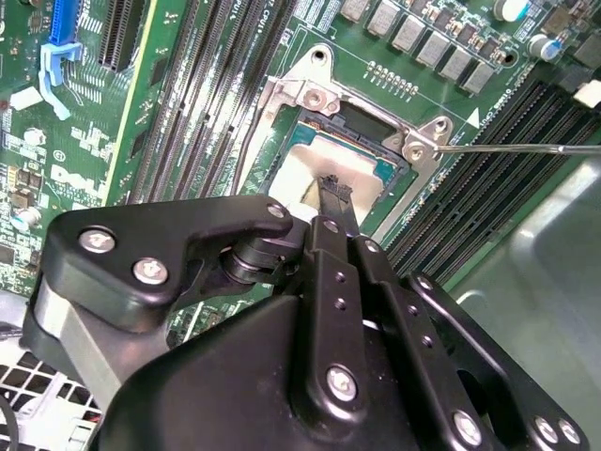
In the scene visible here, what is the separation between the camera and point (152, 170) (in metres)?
0.16

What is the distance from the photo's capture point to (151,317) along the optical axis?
68mm

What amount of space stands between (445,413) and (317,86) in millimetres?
114

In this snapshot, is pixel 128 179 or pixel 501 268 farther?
pixel 501 268

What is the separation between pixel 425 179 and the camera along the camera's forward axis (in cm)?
16.2

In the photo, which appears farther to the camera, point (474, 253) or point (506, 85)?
point (474, 253)

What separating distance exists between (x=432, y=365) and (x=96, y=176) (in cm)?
15.9

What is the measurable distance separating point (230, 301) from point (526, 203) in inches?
6.23

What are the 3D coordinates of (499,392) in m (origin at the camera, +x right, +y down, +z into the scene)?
(0.048, 0.041, 0.089)

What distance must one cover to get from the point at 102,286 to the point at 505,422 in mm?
90

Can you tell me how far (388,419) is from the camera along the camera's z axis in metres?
0.07

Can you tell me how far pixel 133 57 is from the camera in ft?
0.45

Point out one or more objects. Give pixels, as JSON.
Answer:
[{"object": "thin wire locking lever", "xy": [507, 147]}]

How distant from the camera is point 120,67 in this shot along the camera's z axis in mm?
132

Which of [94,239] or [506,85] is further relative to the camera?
[506,85]

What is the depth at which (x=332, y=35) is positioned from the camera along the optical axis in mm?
133

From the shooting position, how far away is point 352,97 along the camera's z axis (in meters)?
0.14

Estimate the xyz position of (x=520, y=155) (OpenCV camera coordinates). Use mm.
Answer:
(92, -28, 154)
